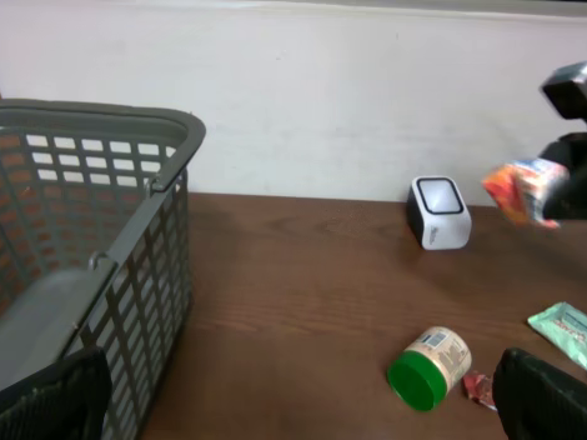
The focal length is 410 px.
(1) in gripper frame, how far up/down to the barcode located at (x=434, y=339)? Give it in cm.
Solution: down: 26
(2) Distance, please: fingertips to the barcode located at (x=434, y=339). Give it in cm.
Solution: 43
